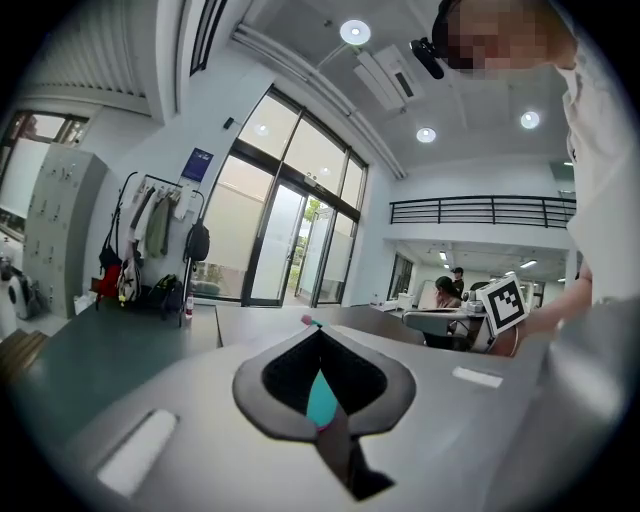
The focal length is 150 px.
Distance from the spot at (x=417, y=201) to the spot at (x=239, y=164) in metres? 4.87 m.
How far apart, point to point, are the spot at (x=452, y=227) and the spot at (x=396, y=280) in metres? 3.45 m.
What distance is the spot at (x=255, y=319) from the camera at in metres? 0.55 m.
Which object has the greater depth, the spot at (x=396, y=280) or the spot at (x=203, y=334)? The spot at (x=396, y=280).
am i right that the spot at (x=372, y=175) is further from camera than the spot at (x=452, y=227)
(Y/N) Y.
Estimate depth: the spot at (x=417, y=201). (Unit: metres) 4.18 m.
